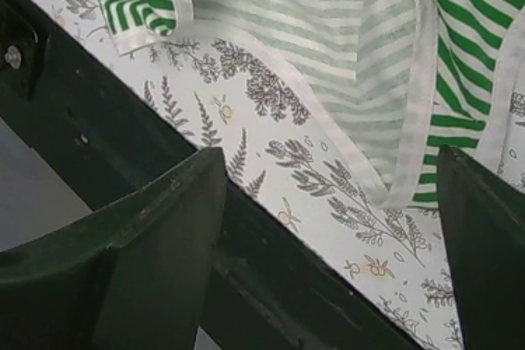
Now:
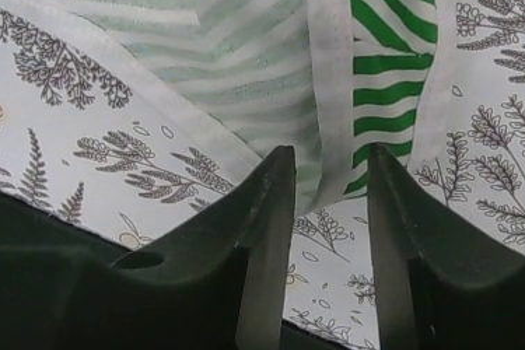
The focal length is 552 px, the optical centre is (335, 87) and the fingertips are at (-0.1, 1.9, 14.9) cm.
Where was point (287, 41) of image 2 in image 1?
[399, 98]
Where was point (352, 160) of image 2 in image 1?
[419, 179]
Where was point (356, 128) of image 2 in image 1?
[425, 160]
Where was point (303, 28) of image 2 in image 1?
[407, 91]
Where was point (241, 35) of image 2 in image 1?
[376, 91]
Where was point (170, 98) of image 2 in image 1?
[329, 122]
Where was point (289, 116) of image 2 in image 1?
[392, 146]
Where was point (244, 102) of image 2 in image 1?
[369, 132]
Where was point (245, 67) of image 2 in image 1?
[374, 111]
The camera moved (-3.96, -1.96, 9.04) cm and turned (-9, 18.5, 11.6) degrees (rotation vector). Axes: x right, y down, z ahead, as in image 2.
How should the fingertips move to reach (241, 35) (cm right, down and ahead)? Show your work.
In image 1: (376, 91)
Lens distortion: small
With the camera's turn undone = (376, 91) rotated by (9, -18.5, -11.6) degrees = (186, 12)
Parallax in x = 186 - 241 = -55 px
Pixels from centre = 186 - 335 = -149 px
Depth = (focal length × move right - pixels from centre × move ahead) / parallax = (552 × (-3.96) - (-149) × 9.04) / (-55) = (-2185.92 - (-1346.96)) / (-55) = -838.96 / (-55) = 15.3 cm
Right of the camera = (x - centre x) × depth / focal length = (241 - 335) × 15.3 / 552 = -2.6 cm
Down from the camera = (y - centre y) × depth / focal length = (35 - 87) × 15.3 / 552 = -1.4 cm
From the fingertips = (right, down, depth) - fingertips = (-2.6, -1.4, 15.3) - (-0.1, 1.9, 14.9) = (-2.5, -3.3, 0.4) cm
Between the fingers? no
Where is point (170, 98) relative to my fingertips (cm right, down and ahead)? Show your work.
In image 1: (329, 122)
Lens distortion: small
With the camera's turn undone = (329, 122) rotated by (9, -18.5, -11.6) degrees = (143, 54)
Parallax in y = 54 - 98 = -44 px
Pixels from centre = 54 - 87 = -33 px
Depth = (focal length × move down - pixels from centre × move ahead) / parallax = (552 × (-1.96) - (-33) × 9.04) / (-44) = (-1081.92 - (-298.32)) / (-44) = -783.6 / (-44) = 17.8 cm
Right of the camera = (x - centre x) × depth / focal length = (170 - 335) × 17.8 / 552 = -5.3 cm
Down from the camera = (y - centre y) × depth / focal length = (98 - 87) × 17.8 / 552 = 0.4 cm
From the fingertips = (right, down, depth) - fingertips = (-5.3, 0.4, 17.8) - (-0.1, 1.9, 14.9) = (-5.2, -1.5, 2.9) cm
Between the fingers? no
